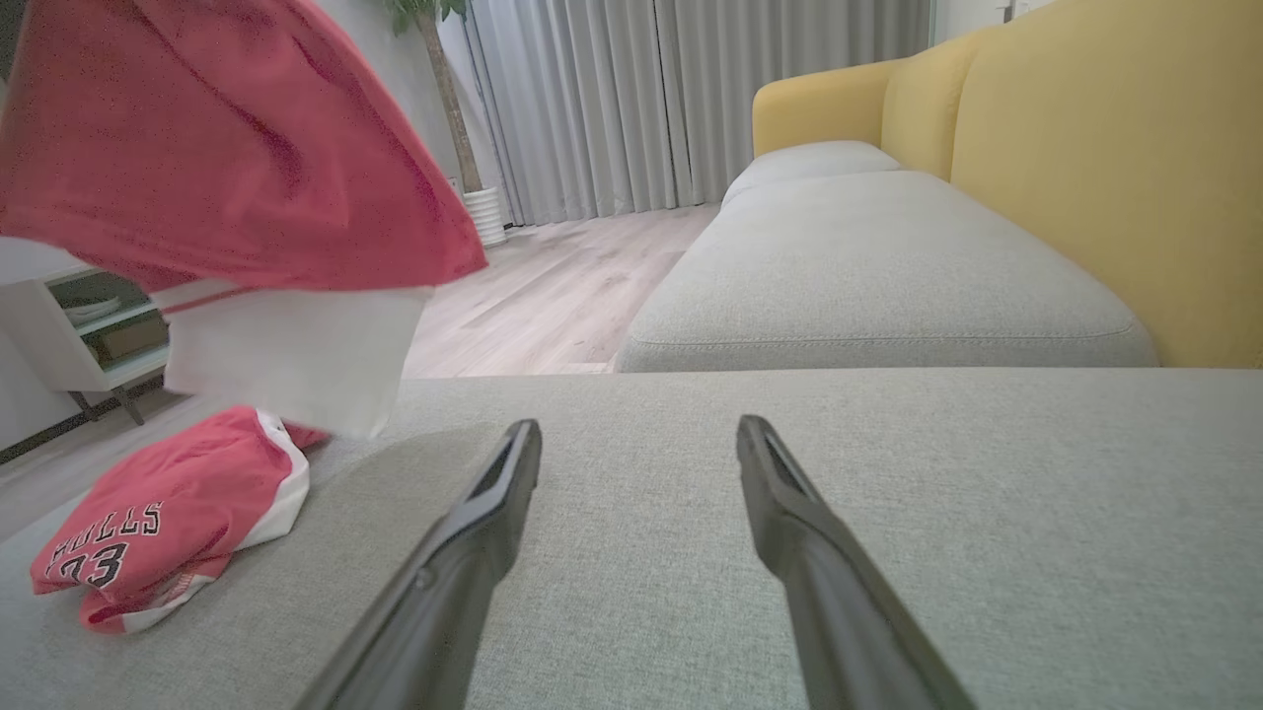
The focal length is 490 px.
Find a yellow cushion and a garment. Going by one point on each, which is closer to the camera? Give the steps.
Yellow cushion: at (1111, 116), depth ≈ 55.0 cm
Garment: at (217, 164), depth ≈ 23.1 cm
Comparison: 23.1 < 55.0
Closer: garment
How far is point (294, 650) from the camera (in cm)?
20.9
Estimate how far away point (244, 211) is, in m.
0.238
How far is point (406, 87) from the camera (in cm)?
286.0
